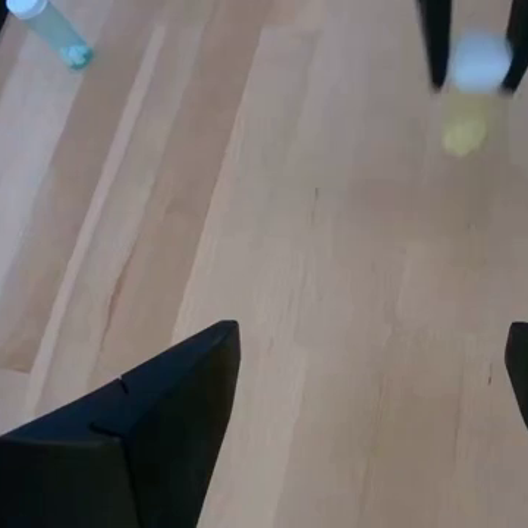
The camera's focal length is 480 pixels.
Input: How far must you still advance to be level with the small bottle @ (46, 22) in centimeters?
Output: ~29.0 centimetres.
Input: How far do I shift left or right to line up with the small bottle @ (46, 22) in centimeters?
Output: Left: 21.9 centimetres.
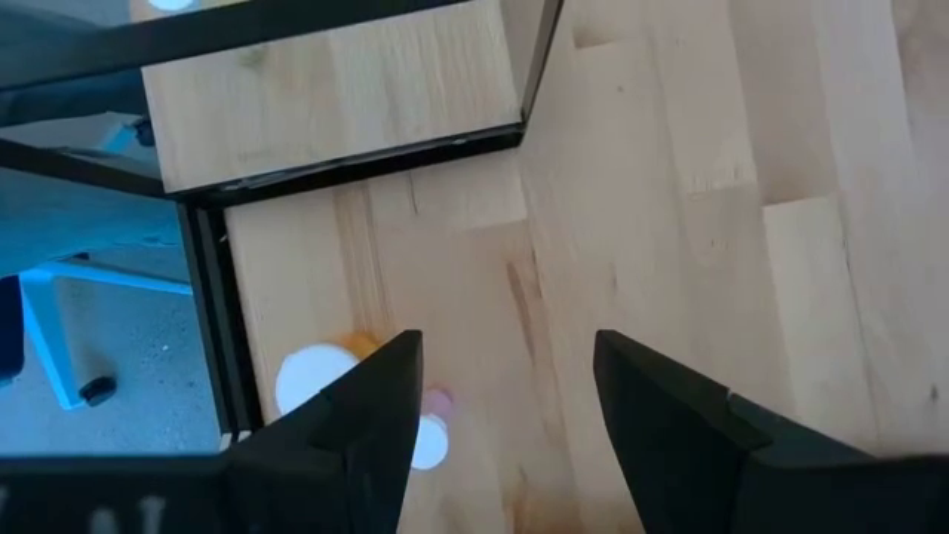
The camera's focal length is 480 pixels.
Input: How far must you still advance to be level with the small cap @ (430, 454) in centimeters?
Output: ~9.9 centimetres.
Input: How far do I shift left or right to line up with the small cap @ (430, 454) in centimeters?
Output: Left: 3.4 centimetres.
